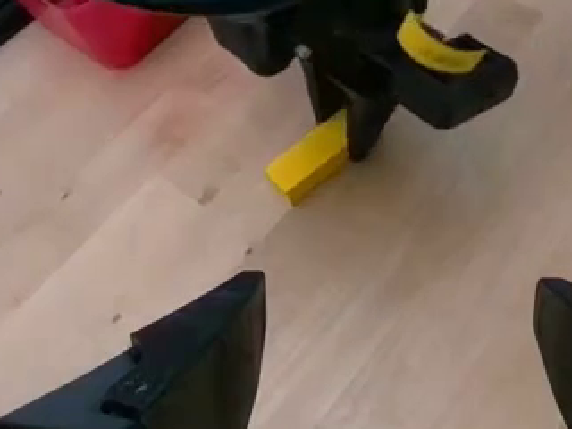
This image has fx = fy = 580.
What is the depth value of the surface at (449, 301)?
approximately 0.302 m
Estimate how far from the lens the surface at (521, 428) is.
approximately 0.263 m
Which is at less depth: the surface at (129, 20) or the surface at (431, 174)?
the surface at (431, 174)
I'm checking: the surface at (288, 109) further than 0.2 m from the camera?
yep
Tell me the distance from the camera to the surface at (351, 329).
approximately 0.307 m
The surface at (320, 8): more than 0.11 m from the lens or not?
yep
How far is the surface at (449, 301) away from the surface at (320, 8)?
approximately 0.162 m
